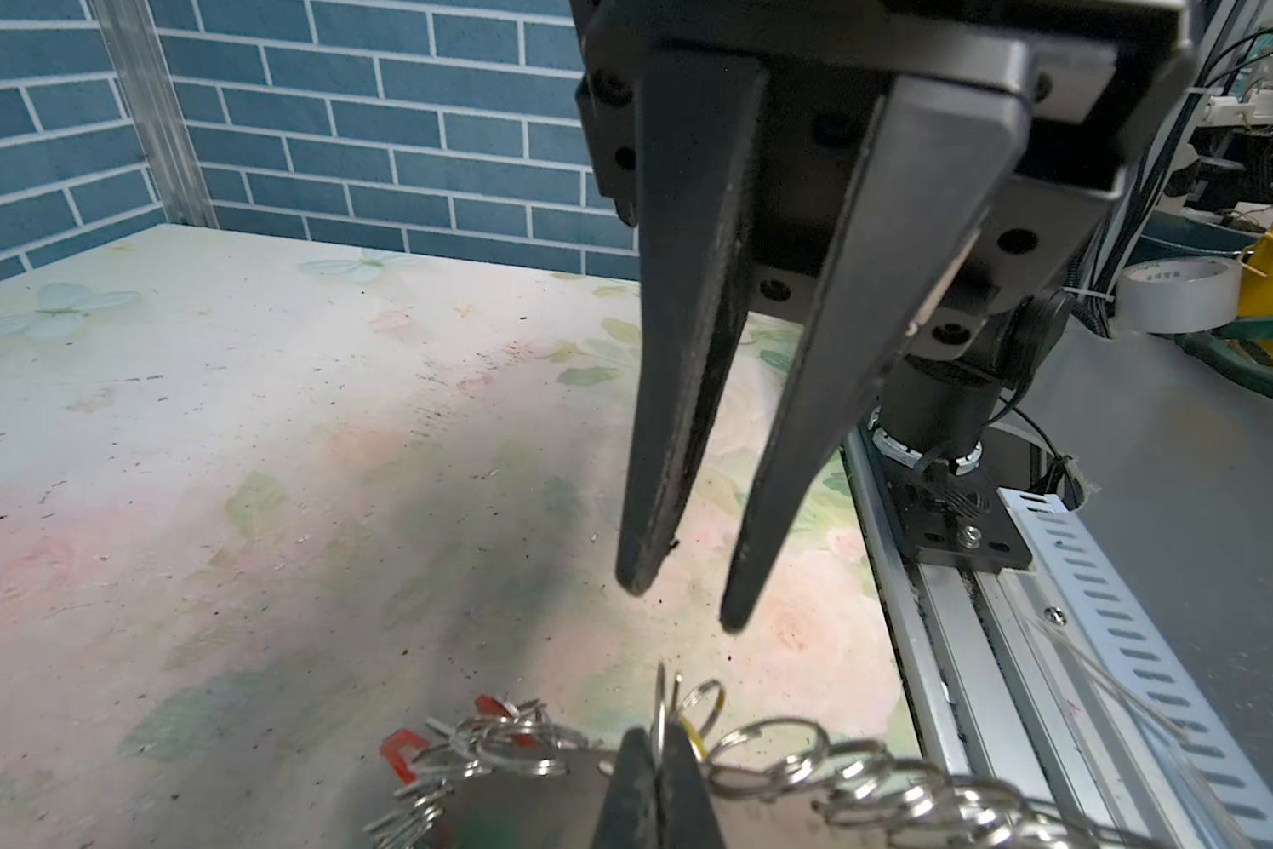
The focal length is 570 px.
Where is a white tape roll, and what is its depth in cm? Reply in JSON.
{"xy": [1175, 295], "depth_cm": 56.2}
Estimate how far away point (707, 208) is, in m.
0.080
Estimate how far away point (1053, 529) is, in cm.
34.6
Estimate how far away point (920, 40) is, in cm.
7.4
